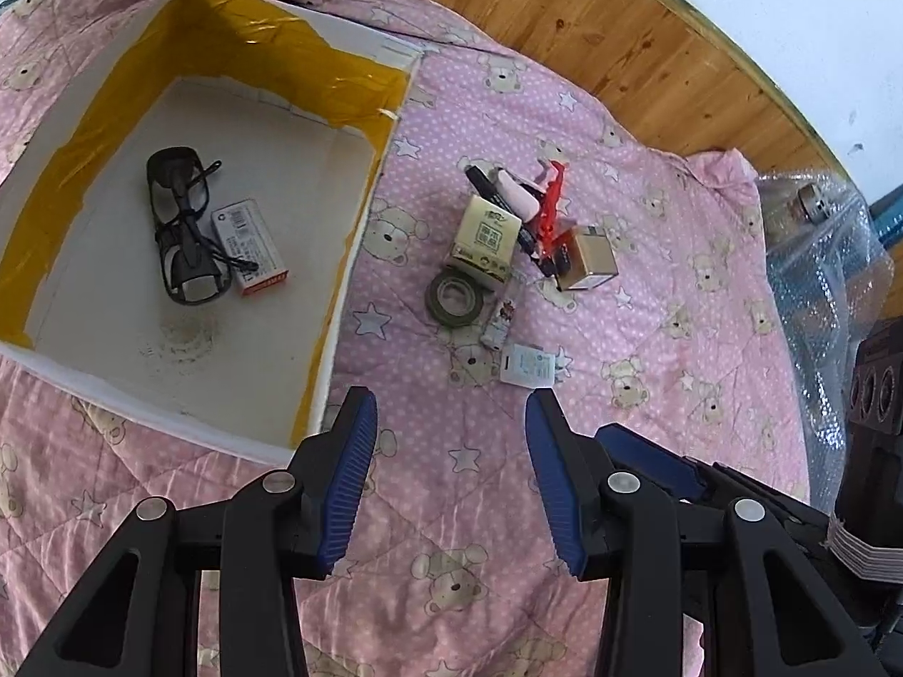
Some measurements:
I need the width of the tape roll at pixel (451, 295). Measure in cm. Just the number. 4.8
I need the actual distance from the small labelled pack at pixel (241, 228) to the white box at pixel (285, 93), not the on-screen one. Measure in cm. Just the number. 14.5
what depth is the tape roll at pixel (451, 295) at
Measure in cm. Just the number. 36.8
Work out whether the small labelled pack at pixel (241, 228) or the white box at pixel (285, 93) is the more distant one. white box
